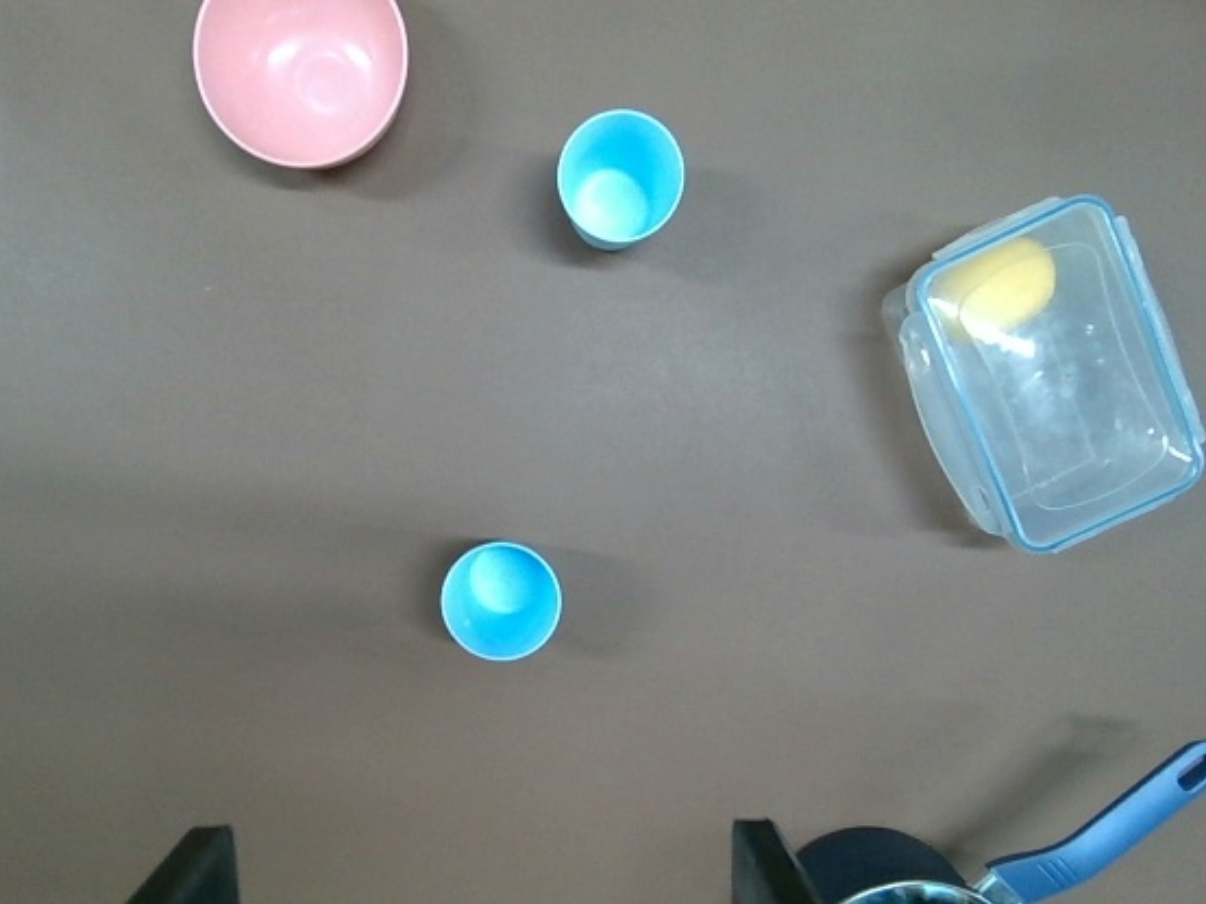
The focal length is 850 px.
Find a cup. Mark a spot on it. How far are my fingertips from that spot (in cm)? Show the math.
Where the fingertips would meet: at (487, 833), depth ≈ 16.4 cm
Cup: at (621, 162), depth ≈ 56.9 cm
Forward = object depth - fingertip depth = 56.9 - 16.4 = 40.5 cm
Right of the fingertips ≈ 6.4 cm
Down from the fingertips ≈ -30.6 cm
Distance = sqrt(forward^2 + right^2 + down^2) = sqrt(40.5^2 + 6.4^2 + (-30.6)^2) = 51.2 cm
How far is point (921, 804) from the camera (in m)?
0.638
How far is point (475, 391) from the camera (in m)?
0.601
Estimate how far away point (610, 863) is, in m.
0.647
